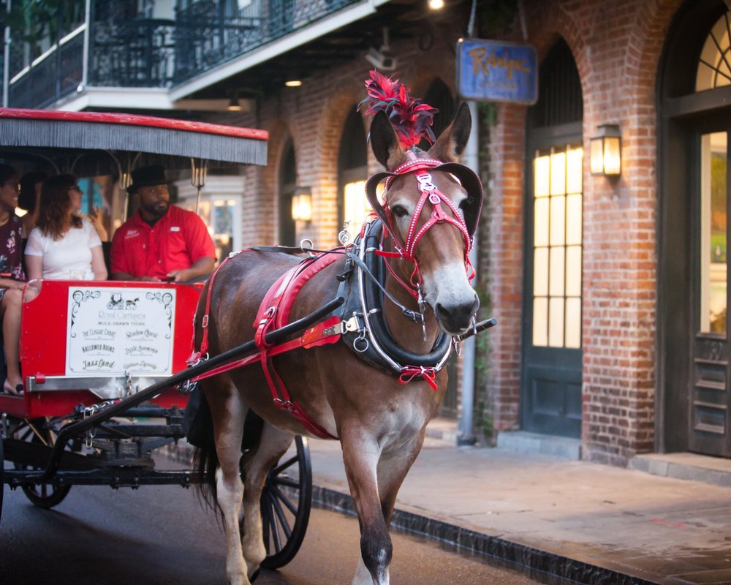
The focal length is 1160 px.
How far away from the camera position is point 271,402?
602 cm

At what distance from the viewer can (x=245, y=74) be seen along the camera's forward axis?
634 inches

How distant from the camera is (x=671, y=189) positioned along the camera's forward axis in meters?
10.1

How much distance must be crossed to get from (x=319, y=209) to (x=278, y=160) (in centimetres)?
238

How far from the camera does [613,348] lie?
1038 centimetres

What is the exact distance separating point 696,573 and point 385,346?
8.64 ft

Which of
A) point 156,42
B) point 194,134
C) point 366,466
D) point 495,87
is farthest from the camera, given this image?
point 156,42

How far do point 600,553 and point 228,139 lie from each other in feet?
11.6

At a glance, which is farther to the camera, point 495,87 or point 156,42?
point 156,42

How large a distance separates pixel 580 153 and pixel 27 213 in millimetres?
5385

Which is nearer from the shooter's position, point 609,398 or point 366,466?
point 366,466

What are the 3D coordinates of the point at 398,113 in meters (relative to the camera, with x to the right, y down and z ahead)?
(0.14, -0.78, 5.05)

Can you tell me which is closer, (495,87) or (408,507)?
(408,507)

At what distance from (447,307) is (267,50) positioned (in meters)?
10.9

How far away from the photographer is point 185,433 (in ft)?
22.7

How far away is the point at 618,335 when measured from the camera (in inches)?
406

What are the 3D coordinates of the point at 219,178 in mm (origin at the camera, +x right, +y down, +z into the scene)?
(-2375, -1851, 18922)

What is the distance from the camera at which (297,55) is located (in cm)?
1488

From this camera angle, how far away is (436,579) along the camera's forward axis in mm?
6836

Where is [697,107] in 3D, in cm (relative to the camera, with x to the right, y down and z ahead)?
(281, -157, 985)

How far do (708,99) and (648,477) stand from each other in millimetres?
3204

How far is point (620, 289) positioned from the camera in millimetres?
10289

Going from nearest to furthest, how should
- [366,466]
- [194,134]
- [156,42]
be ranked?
[366,466] → [194,134] → [156,42]
